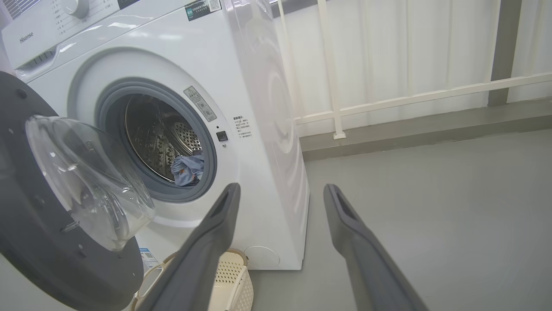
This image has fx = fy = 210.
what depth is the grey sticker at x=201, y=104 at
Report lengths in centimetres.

45.9

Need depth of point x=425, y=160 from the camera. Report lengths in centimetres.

102.4

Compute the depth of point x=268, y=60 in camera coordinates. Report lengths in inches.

22.5

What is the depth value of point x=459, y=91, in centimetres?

111.5

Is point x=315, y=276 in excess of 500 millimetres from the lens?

Yes

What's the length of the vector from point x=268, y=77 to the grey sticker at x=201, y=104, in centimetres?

19.9

